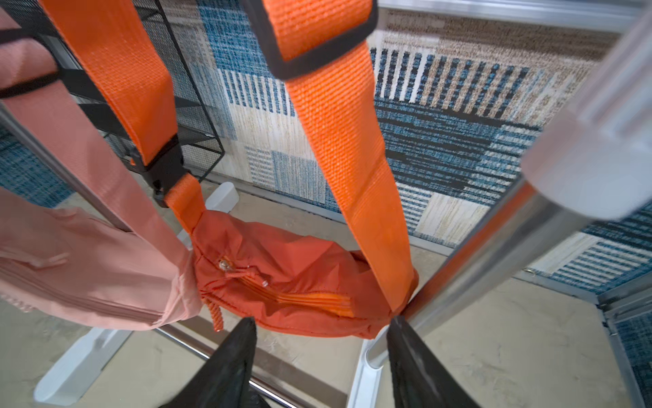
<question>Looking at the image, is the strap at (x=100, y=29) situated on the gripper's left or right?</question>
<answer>left</answer>
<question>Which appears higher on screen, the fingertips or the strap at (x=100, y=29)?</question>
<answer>the strap at (x=100, y=29)</answer>
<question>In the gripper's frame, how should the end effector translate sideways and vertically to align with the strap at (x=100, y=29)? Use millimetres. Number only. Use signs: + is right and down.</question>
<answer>(-122, -111)</answer>
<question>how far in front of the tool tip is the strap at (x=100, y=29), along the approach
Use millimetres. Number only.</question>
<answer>86</answer>
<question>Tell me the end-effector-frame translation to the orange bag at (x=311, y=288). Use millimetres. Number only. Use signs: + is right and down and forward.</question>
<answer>(-13, 99, 119)</answer>
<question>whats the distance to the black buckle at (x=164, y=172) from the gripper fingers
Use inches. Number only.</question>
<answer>7</answer>
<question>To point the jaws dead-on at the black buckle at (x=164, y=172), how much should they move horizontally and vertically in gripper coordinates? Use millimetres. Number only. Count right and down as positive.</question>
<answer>(-140, -20)</answer>
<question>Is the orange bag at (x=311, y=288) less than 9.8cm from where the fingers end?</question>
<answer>no</answer>
